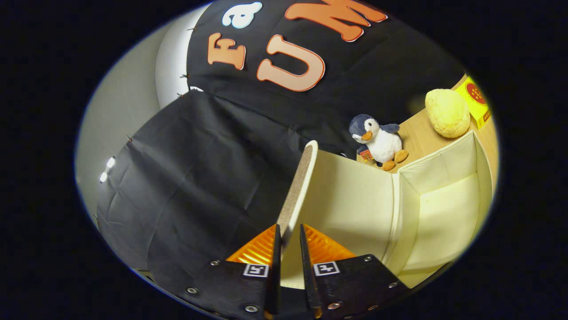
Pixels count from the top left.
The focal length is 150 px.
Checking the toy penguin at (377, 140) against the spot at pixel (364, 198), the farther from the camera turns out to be the toy penguin at (377, 140).
